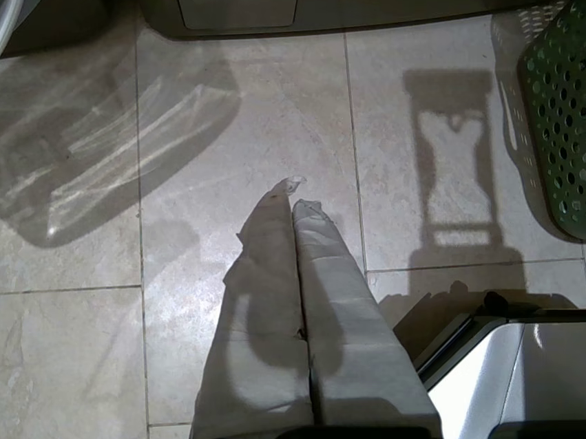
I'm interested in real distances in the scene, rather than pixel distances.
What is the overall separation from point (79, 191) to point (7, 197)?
4.39 inches

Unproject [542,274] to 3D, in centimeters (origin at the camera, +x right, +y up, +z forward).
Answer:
(37.9, -8.5, 71.7)

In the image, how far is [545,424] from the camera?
42.6 centimetres

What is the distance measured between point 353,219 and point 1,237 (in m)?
0.542

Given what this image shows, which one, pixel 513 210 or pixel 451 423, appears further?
pixel 513 210

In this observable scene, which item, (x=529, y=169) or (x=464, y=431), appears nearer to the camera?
(x=464, y=431)

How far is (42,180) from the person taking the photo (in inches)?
25.91

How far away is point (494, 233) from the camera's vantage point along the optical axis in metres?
0.719

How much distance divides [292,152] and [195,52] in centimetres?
22.6

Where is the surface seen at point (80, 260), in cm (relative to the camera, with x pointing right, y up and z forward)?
(-32.4, -6.2, 64.7)

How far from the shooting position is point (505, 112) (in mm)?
749

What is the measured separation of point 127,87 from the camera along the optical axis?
0.693 m

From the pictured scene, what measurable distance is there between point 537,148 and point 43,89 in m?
0.782

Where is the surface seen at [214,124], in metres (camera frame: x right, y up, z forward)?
(-0.126, 0.149, 0.699)

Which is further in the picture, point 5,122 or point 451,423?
point 5,122

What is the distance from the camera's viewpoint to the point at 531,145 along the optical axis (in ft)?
2.442

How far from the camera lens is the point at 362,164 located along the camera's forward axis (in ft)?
2.342

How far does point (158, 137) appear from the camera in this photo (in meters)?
0.687

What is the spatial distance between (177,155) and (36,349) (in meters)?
0.361

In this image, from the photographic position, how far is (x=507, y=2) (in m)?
0.736

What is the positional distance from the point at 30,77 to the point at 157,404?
1.803 ft
